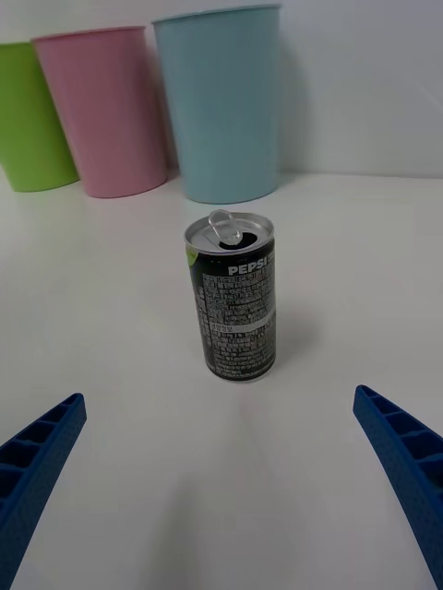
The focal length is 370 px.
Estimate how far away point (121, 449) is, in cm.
21.5
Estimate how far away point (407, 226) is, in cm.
40.9
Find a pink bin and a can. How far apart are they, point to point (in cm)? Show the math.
Pink bin: pixel (105, 97), depth ~ 50.5 cm
Can: pixel (233, 273), depth ~ 19.5 cm
Gap in the image plane ~ 31.6 cm
Depth gap = 50.5 - 19.5 = 31.0 cm
Distance = sqrt(gap in the image plane**2 + depth gap**2) = sqrt(31.6**2 + 31.0**2) = 44.3 cm
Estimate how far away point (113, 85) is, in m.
0.500
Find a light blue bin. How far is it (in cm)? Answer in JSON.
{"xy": [221, 85], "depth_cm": 42.9}
